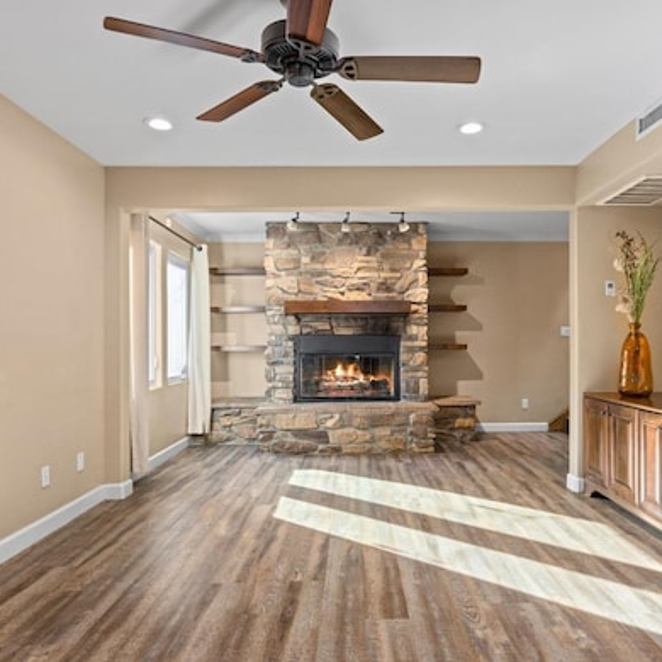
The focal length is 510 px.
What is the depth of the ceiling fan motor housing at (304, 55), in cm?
190.6
